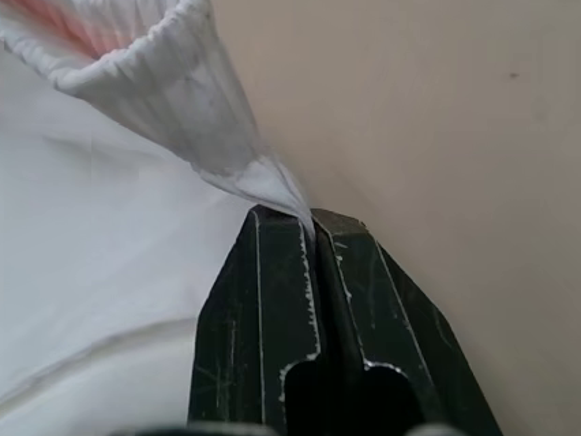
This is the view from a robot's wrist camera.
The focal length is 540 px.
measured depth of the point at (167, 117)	2.7 in
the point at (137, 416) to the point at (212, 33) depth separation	2.2 in
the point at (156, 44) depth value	2.3 in
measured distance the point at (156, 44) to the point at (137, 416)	3.5 in
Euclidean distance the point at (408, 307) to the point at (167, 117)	1.5 in
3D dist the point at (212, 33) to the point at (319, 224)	1.2 in
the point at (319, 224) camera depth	3.1 in
